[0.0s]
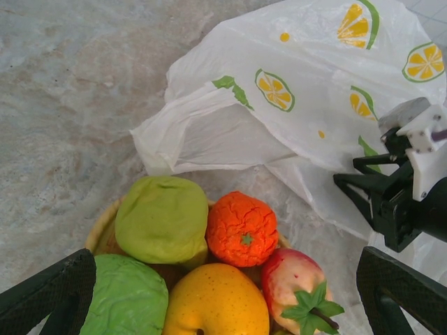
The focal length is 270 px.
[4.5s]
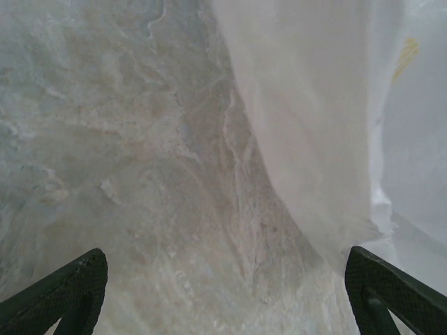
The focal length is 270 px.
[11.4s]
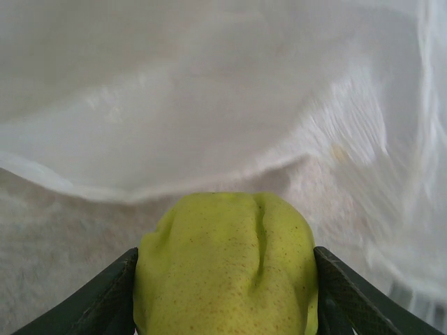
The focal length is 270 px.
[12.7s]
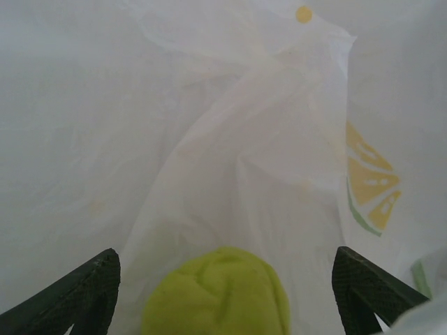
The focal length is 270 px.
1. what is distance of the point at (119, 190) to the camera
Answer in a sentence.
I'd say 0.174 meters.
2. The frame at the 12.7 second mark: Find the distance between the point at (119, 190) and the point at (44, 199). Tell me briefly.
Approximately 0.041 meters.
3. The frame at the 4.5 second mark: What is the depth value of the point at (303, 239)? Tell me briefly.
Roughly 0.272 meters.
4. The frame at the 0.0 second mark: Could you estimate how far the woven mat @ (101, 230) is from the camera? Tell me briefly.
0.215 meters from the camera.
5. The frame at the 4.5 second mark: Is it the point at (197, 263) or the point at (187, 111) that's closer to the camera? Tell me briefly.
Going with the point at (197, 263).
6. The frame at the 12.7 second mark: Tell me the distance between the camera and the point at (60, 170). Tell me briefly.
Roughly 0.162 meters from the viewpoint.
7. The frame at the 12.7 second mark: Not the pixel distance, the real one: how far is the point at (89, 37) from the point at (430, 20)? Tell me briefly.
Straight line: 0.440 meters.
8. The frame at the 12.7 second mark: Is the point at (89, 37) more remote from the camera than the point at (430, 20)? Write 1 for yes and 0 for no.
0
